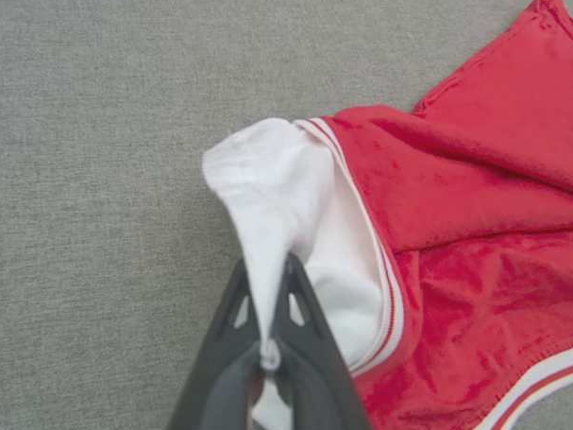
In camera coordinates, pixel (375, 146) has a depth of 23.5 cm.
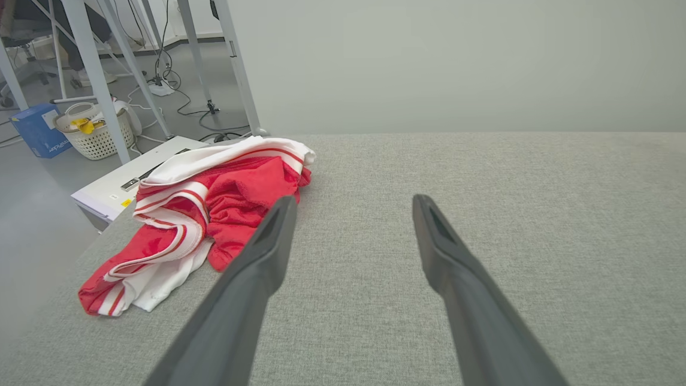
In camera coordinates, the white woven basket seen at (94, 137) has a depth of 101.3 cm.
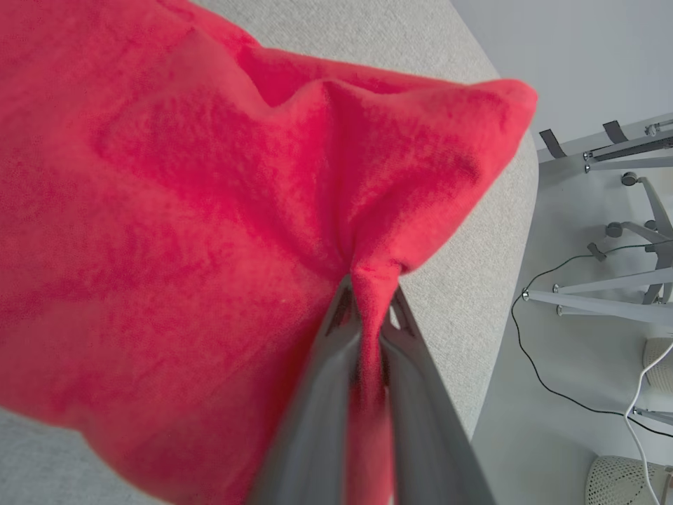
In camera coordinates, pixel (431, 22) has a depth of 27.6 cm.
